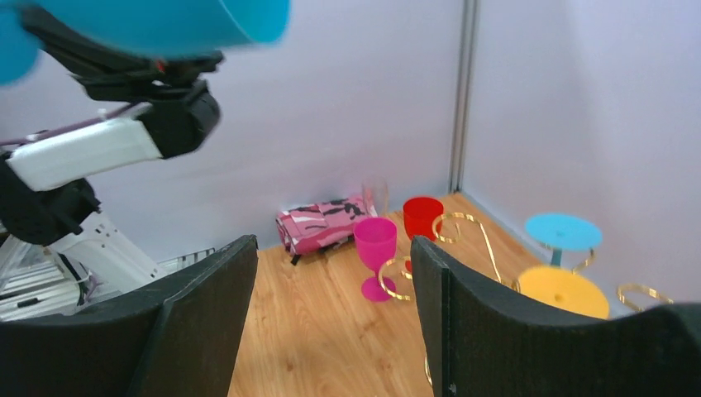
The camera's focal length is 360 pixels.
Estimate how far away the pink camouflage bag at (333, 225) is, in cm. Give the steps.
Real size ≈ 22.5 cm
Edges: (281, 239), (367, 216)
Apparent size = √((367 - 281)² + (239 - 216)²) = 89 px
Depth = focal length · real size / apparent size = 360 · 22.5 / 89 = 91.0 cm
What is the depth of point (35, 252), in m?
0.98
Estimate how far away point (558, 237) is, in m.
0.39
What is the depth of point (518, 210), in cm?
87.6
